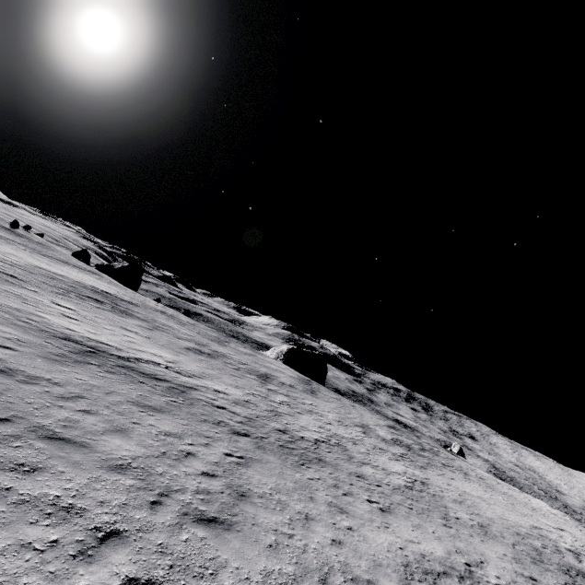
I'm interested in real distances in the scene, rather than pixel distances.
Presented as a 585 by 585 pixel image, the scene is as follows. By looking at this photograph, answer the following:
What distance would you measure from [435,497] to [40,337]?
22518 millimetres

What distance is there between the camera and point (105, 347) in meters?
16.3

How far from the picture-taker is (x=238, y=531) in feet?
22.8

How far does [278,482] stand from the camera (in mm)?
10282

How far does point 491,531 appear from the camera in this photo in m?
15.9

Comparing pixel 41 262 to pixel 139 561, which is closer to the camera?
pixel 139 561

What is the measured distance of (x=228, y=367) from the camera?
2888cm

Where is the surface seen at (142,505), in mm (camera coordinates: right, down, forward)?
(-3225, 4596, 6327)

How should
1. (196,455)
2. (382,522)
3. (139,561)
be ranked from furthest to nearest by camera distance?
(382,522) → (196,455) → (139,561)

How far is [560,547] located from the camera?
60.5ft

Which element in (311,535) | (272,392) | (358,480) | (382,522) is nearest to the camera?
(311,535)

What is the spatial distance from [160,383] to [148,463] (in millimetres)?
7401

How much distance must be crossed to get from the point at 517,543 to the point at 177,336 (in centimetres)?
3055

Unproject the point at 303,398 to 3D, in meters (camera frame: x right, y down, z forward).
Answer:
(1.16, 11.19, 30.77)

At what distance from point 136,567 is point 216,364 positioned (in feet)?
74.8

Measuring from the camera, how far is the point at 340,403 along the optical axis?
39.2 metres

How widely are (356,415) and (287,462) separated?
987 inches

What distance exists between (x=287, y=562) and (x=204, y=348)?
1082 inches

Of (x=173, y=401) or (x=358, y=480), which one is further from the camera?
(x=358, y=480)

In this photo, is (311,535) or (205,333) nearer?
(311,535)

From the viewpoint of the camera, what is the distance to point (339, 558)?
7700mm

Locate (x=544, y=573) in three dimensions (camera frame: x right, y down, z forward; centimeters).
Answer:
(1151, 1290, 1344)

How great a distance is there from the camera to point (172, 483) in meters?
7.54
